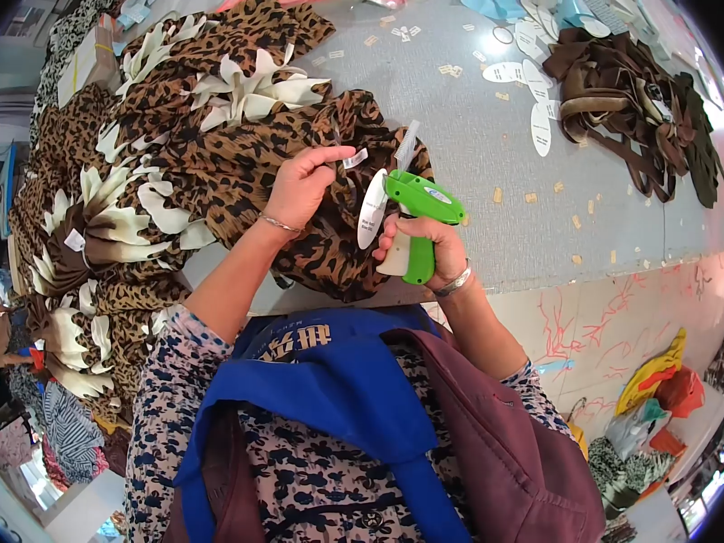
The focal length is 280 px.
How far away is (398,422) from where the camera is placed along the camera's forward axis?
17.1 centimetres

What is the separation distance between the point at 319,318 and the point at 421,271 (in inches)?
5.41

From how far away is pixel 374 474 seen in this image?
150 millimetres

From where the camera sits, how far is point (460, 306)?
33.6cm

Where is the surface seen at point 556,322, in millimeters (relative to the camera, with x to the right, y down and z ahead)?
(1005, 256, 1166)

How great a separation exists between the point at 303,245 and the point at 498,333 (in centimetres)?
28.1

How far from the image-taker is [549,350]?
1186 millimetres

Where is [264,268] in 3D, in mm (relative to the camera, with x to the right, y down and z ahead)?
(-108, -3, 295)

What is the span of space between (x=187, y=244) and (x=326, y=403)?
1.201 feet

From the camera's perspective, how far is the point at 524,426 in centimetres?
15.3

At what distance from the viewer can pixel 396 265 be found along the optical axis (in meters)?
0.325

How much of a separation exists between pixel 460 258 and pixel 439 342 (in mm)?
133

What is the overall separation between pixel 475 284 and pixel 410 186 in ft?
0.476

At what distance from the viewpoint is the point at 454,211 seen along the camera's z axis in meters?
0.315

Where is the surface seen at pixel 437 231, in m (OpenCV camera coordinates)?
(0.083, -0.044, 0.299)

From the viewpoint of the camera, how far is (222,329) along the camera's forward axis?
10.55 inches

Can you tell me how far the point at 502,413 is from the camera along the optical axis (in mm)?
162

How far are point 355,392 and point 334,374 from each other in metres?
0.034
